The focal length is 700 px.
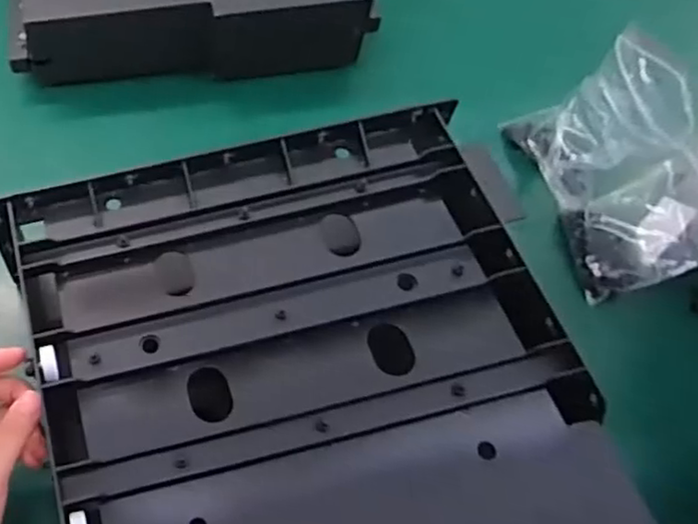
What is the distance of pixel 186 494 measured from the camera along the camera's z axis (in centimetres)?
38.5

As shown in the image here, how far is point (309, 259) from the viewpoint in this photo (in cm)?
48.8

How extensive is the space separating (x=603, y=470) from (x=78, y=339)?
317 mm

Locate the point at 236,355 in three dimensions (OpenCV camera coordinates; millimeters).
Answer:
(-72, 59, 434)

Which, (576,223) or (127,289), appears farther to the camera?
(576,223)

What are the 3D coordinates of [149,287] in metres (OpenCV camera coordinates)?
(-0.133, 0.017, 0.449)

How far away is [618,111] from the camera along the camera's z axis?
638mm

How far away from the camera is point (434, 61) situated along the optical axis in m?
0.777

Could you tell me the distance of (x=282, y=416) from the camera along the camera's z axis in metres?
0.418

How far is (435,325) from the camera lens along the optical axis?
48.0 centimetres

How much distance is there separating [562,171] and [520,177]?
53 mm

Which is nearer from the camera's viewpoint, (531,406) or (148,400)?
(148,400)

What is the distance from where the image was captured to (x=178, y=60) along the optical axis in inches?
26.66

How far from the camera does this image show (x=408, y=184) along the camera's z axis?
1.732 ft

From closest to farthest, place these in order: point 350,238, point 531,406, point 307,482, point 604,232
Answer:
1. point 307,482
2. point 531,406
3. point 350,238
4. point 604,232

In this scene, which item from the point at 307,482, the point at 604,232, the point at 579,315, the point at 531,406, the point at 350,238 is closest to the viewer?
the point at 307,482

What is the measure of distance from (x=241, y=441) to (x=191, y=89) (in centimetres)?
40.8

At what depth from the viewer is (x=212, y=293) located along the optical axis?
454 mm

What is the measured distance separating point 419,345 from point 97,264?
21.5cm

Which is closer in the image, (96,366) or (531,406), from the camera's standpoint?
(96,366)

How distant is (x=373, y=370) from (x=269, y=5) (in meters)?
0.368

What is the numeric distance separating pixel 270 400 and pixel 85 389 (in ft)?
0.373

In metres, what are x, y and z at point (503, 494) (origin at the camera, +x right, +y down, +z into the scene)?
(0.081, 0.132, 0.431)
